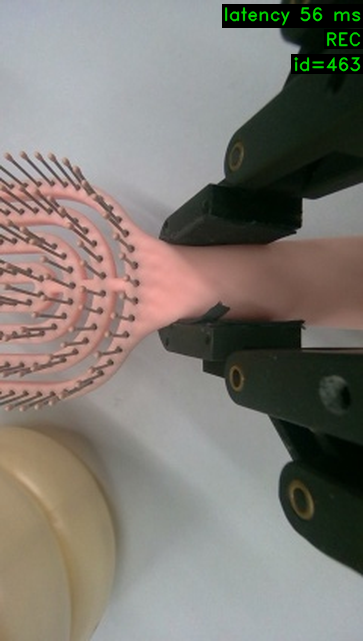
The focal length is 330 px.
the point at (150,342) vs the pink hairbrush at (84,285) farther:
The point at (150,342)
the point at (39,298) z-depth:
8.7 cm
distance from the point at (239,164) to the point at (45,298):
5.8 cm
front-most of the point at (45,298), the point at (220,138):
The point at (45,298)
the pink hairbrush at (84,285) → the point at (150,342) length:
6.5 cm
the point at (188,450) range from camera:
14.3 cm
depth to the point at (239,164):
7.1 cm
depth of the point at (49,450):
14.2 cm
